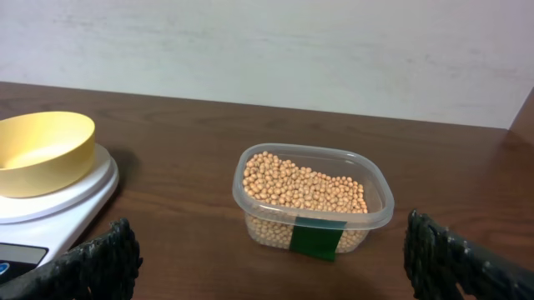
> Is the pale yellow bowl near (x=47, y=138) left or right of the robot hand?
left
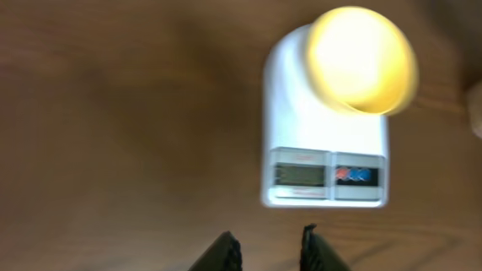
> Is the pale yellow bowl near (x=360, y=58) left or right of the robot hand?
right
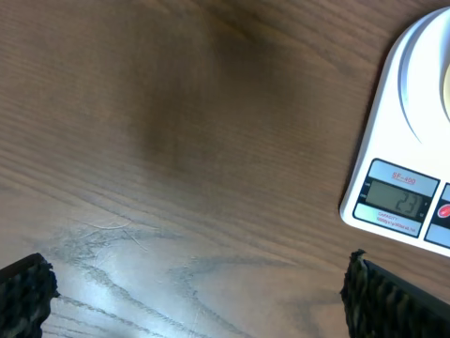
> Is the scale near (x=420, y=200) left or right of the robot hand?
right
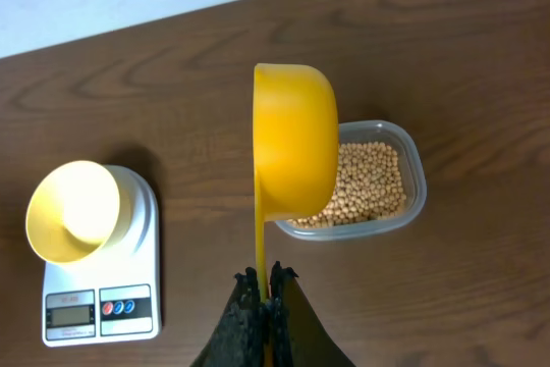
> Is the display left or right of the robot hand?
left
